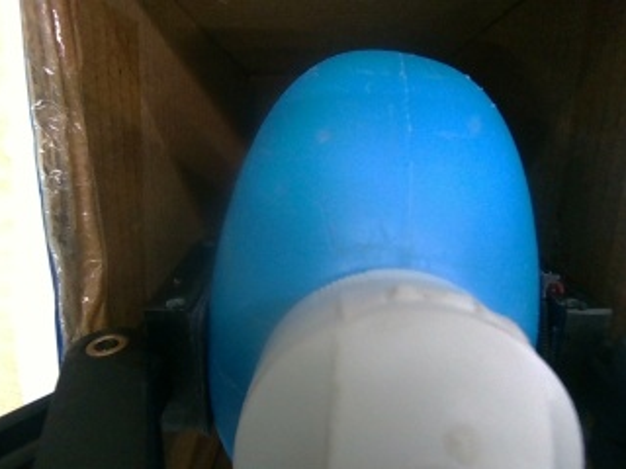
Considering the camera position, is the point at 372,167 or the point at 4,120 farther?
the point at 4,120

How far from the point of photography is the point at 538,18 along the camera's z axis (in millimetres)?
106

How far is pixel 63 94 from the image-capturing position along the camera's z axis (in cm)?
6.6

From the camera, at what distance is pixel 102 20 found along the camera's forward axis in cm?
7.5

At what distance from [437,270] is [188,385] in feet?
0.158

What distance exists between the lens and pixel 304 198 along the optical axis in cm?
6.9

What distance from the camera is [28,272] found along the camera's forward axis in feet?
0.841

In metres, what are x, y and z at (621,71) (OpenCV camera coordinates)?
(0.057, -0.030, 0.078)

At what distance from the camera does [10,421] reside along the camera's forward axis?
0.218ft

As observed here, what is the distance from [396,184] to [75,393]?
2.24 inches

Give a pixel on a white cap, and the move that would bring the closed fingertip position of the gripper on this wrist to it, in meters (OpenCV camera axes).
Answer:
[405, 389], offset (0.001, 0.011, -0.064)

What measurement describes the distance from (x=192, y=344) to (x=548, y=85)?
0.333 ft

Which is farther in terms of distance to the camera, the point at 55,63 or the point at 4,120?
the point at 4,120

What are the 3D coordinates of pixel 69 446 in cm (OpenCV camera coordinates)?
(-3.1, 2.7, 5.3)

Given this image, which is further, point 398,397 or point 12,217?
point 12,217

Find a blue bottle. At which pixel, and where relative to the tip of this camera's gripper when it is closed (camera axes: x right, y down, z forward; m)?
(388, 176), offset (0.002, -0.017, -0.046)

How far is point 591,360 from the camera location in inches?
2.95

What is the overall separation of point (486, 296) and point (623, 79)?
4.9 cm

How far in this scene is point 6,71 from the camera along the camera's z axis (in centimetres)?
23.9

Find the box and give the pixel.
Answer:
(143, 155)
